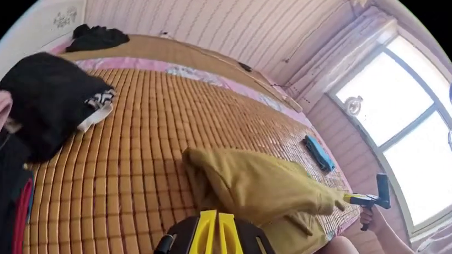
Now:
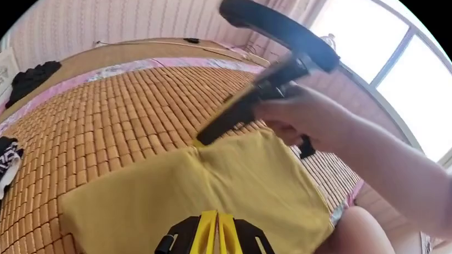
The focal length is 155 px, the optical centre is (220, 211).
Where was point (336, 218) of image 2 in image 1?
[328, 240]
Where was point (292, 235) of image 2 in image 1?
[305, 236]
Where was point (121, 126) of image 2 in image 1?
[211, 130]
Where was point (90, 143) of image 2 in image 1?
[191, 132]
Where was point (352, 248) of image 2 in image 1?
out of view
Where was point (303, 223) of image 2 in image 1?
[311, 232]
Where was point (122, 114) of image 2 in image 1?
[211, 120]
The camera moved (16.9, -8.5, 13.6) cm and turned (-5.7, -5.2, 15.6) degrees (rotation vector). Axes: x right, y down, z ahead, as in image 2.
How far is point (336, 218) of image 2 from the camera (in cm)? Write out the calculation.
In image 1: (328, 240)
Lens distortion: too large to triangulate
Depth: about 38.0 cm
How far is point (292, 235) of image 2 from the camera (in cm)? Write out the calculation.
In image 1: (305, 236)
Lens distortion: too large to triangulate
Depth: about 26.9 cm
